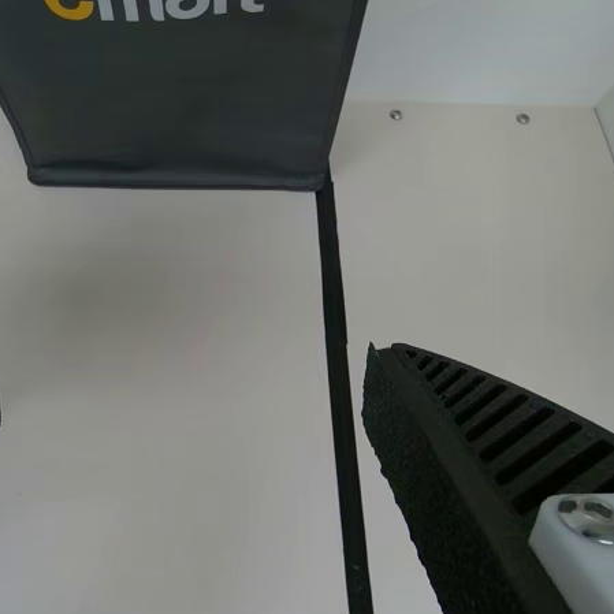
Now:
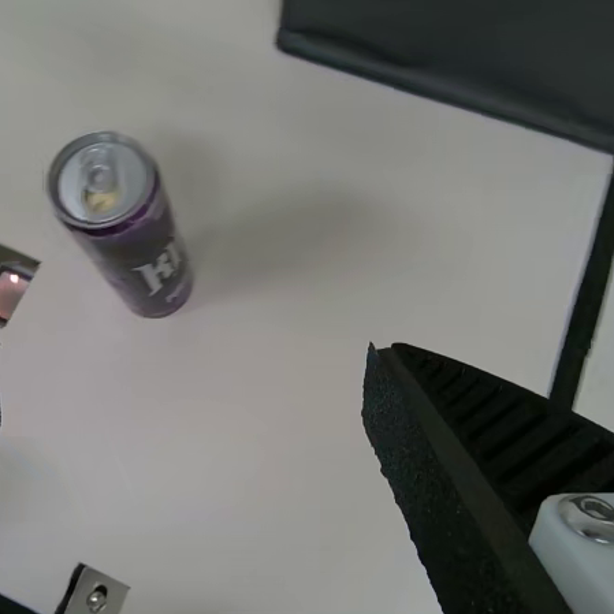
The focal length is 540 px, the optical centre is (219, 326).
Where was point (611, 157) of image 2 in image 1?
[312, 194]
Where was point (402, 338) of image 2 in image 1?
[201, 383]
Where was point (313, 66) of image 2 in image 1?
[66, 189]
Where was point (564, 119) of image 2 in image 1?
[268, 177]
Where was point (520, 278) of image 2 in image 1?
[277, 304]
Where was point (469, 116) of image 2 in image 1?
[201, 194]
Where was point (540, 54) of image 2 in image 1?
[226, 138]
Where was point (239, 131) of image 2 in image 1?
[17, 259]
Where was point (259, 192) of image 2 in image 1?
[47, 303]
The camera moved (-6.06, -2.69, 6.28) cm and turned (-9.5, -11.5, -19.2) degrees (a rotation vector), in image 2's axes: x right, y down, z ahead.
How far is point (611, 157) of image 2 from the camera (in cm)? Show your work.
Same point in image 1: (312, 194)
Lens distortion: too large to triangulate
Estimated depth ≈ 41.5 cm
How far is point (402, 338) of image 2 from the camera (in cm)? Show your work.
Same point in image 1: (201, 383)
Lens distortion: small
Corrected for the turn = (201, 383) rotated by (9.5, 11.5, 19.2) degrees = (305, 304)
Parallax in x = 305 − 402 = -97 px
Pixels from centre = 305 − 219 = 86 px
Depth = (focal length × move right − pixels from centre × move ahead) / parallax = (540 × (-6.06) − 86 × 6.28) / (-97) = (-3272.4 − 540.08) / (-97) = -3812.48 / (-97) = 39.3 cm
